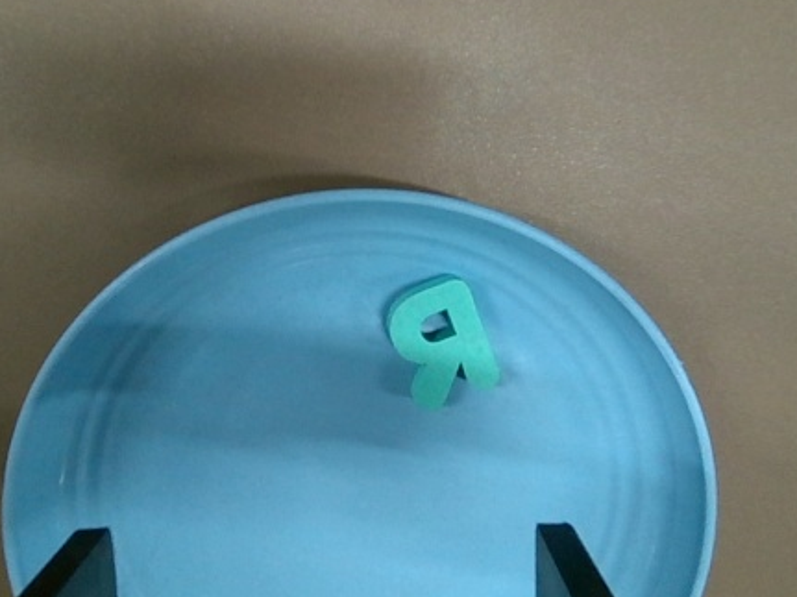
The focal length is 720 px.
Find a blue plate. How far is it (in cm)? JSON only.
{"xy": [326, 535], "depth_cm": 21.8}
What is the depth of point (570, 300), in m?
0.196
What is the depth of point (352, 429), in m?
0.212
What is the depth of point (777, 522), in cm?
22.8
